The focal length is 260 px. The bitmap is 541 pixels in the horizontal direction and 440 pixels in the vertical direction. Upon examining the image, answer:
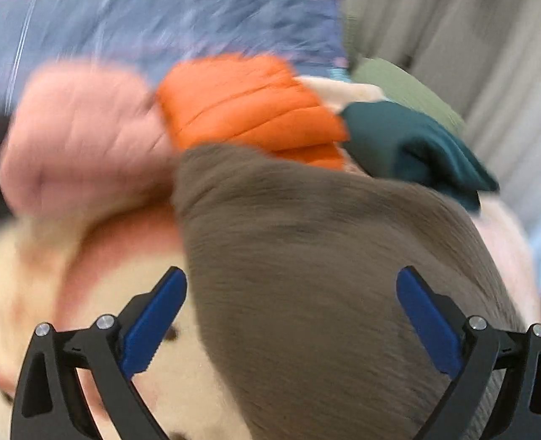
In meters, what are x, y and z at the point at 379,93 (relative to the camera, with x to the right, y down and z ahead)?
(0.327, -0.378, 0.663)

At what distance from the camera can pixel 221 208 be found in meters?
0.181

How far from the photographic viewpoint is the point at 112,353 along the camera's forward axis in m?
0.055

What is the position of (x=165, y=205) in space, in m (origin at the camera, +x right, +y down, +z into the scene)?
(-0.116, -0.014, 0.267)

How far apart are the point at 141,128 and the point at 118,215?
0.313 ft

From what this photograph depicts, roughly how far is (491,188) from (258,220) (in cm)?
43.0

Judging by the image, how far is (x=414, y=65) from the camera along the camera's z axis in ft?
2.923

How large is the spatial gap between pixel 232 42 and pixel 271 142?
671 mm

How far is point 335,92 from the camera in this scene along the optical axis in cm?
58.3

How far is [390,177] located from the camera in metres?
0.337

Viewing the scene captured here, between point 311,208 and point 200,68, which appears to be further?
point 200,68

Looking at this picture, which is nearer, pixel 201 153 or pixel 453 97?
pixel 201 153

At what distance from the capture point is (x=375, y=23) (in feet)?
3.196

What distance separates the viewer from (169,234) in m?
0.249

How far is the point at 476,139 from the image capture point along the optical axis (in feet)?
2.512

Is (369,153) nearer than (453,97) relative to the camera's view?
Yes

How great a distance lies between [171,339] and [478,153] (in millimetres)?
1159
